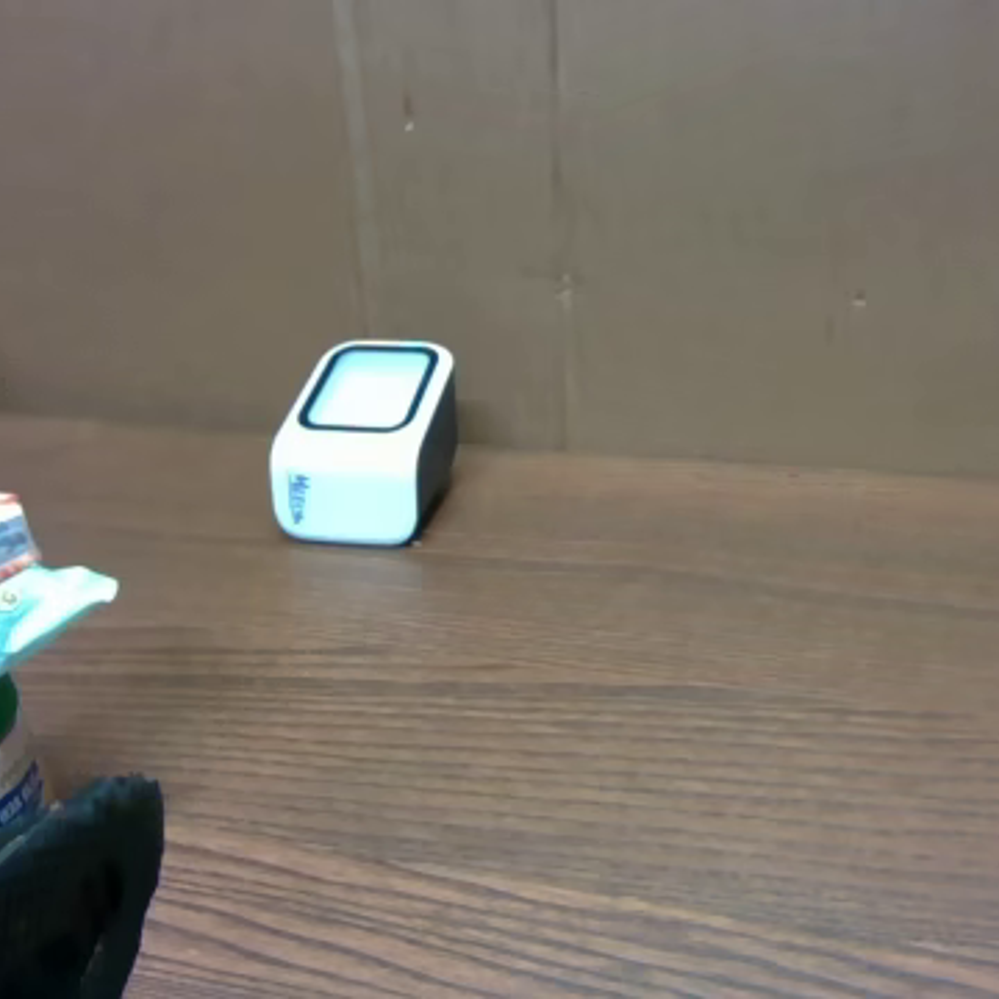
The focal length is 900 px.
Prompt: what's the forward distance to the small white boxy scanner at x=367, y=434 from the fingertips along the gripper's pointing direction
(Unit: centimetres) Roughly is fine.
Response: 41 centimetres.

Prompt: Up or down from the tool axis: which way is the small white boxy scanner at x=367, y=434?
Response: Down.

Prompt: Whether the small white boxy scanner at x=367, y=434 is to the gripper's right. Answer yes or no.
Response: No.

